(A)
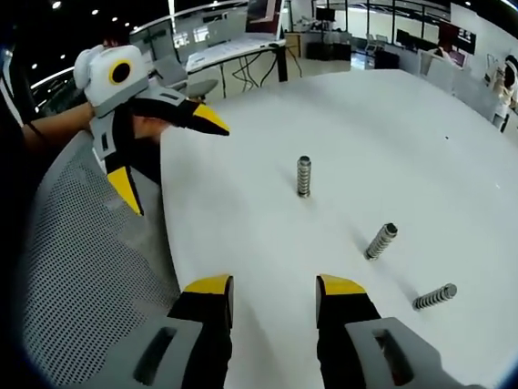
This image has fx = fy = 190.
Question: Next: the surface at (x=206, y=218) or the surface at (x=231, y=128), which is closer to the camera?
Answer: the surface at (x=206, y=218)

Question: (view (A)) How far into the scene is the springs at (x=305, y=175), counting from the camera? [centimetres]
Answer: around 22.0 cm

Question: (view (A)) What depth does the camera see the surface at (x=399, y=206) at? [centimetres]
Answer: around 20.8 cm

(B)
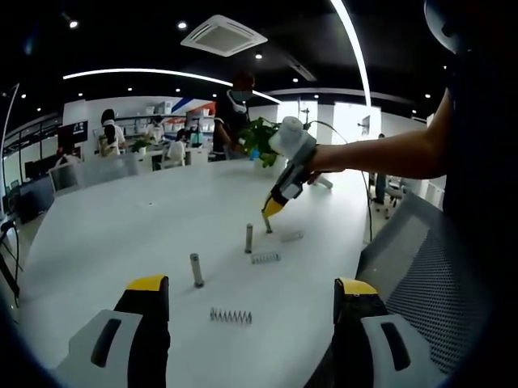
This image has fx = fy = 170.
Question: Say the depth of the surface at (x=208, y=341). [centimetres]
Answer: around 14.4 cm

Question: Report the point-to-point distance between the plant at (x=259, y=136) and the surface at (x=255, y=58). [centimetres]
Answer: around 391.4 cm

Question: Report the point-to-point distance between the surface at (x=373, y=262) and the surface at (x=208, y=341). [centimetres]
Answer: around 30.5 cm

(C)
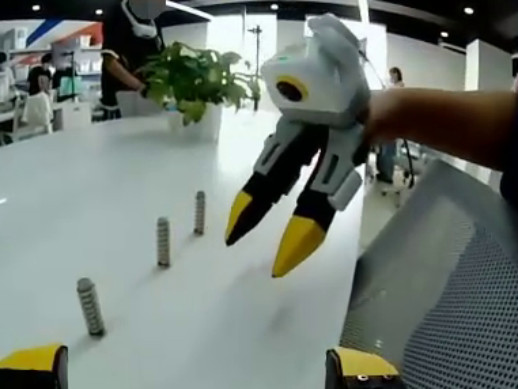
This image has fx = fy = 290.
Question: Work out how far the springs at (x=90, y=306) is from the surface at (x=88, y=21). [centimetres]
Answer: around 600.7 cm

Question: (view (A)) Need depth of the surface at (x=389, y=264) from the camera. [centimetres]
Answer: around 16.4 cm

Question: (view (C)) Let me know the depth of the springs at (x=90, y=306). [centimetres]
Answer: around 18.3 cm

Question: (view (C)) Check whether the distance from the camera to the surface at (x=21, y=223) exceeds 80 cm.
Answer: no

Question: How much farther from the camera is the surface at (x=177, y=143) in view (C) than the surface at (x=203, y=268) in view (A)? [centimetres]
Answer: 67.2 cm

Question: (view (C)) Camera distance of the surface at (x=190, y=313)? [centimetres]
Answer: around 24.3 cm

